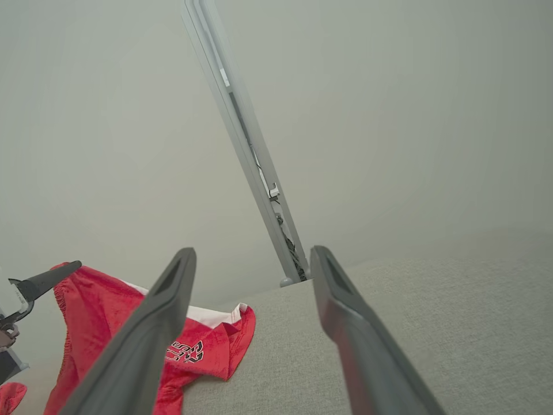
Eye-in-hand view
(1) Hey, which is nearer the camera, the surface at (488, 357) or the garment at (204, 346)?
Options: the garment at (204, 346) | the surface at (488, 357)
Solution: the surface at (488, 357)
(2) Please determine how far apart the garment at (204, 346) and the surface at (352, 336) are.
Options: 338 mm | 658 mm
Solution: 338 mm
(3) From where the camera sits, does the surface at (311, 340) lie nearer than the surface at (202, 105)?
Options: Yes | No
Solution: Yes
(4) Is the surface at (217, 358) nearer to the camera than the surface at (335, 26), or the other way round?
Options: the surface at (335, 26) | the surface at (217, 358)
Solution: the surface at (217, 358)
